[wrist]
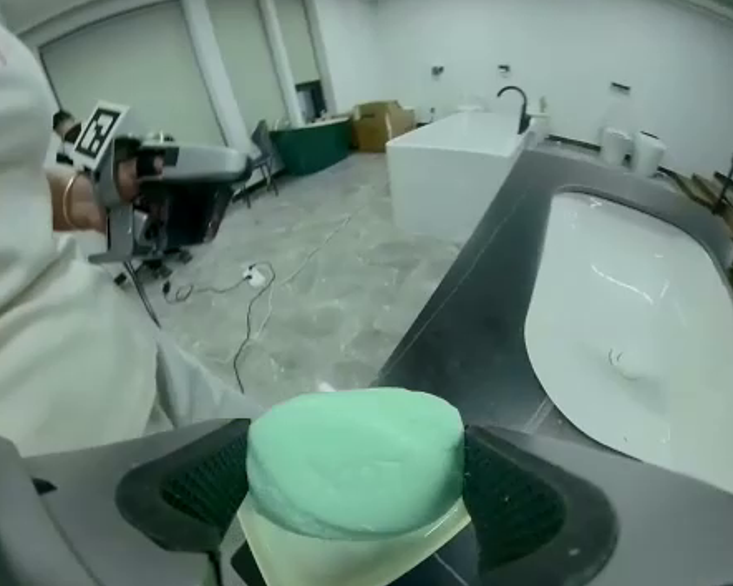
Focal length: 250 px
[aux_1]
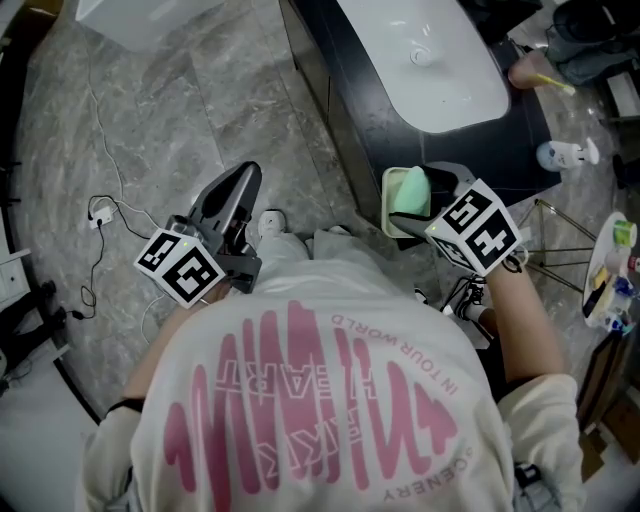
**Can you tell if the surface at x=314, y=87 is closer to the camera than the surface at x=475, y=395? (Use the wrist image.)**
No.

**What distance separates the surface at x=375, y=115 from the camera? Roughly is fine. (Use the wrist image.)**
~301 cm.

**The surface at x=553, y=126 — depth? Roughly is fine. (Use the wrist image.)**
~299 cm.

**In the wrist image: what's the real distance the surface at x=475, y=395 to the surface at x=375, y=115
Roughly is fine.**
~378 cm.

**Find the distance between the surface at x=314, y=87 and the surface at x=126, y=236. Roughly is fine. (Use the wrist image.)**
~434 cm.

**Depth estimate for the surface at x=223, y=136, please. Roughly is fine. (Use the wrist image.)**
~262 cm.

